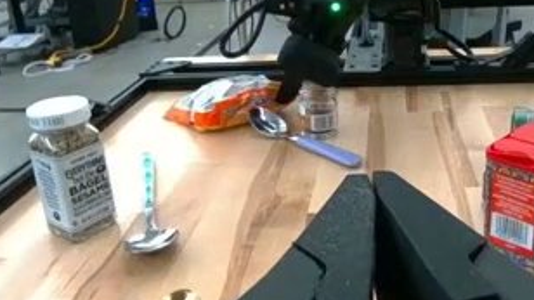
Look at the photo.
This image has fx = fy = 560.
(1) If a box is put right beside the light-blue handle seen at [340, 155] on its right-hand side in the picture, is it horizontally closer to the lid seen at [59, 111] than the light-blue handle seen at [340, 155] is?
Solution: no
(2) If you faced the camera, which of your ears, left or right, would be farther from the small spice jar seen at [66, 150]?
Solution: left
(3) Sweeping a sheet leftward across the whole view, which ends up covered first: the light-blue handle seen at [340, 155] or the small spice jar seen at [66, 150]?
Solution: the light-blue handle
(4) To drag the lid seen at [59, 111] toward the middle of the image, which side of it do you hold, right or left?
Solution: right
